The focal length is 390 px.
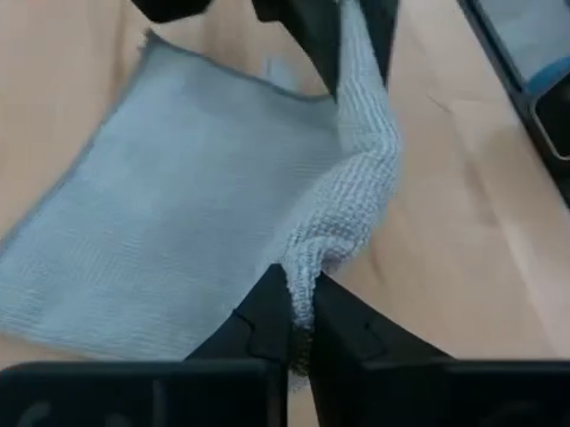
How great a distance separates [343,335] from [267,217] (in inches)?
4.02

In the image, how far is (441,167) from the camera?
20.6 cm

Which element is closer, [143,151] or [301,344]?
[301,344]

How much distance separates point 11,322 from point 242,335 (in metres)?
0.109

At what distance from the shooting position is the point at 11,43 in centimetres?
19.1

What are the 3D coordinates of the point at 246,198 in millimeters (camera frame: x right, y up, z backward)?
(-17, 7, -169)

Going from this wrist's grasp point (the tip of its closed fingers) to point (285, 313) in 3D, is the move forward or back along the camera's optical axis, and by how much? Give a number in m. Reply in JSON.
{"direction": "back", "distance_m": 0.035}

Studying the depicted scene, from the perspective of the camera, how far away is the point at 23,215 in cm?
14.9

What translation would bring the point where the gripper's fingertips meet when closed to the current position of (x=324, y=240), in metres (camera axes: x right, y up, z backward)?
(0.008, 0.013, 0.006)

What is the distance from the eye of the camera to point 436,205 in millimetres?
193

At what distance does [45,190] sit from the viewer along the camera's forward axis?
0.511ft

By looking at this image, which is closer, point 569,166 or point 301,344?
point 301,344

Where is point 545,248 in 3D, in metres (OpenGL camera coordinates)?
(0.126, -0.017, -0.193)

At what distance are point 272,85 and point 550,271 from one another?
163 millimetres

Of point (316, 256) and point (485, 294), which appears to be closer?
point (316, 256)

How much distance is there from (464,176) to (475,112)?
2.03 inches

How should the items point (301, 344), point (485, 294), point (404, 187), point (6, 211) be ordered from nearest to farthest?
point (301, 344)
point (6, 211)
point (485, 294)
point (404, 187)

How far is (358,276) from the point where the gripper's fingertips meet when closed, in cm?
6.3

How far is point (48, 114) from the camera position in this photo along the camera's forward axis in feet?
0.573

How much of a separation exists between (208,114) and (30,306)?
0.114m

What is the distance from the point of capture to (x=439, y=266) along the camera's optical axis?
17.6 centimetres

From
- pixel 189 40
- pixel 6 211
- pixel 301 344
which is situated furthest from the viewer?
pixel 189 40

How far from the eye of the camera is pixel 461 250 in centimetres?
18.2

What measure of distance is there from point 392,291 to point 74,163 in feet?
0.490

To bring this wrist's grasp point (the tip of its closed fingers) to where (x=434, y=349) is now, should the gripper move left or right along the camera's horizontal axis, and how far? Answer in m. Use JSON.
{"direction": "right", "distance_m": 0.022}

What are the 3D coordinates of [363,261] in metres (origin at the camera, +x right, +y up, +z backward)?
(0.034, -0.021, -0.170)

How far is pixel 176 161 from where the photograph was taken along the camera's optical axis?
172mm
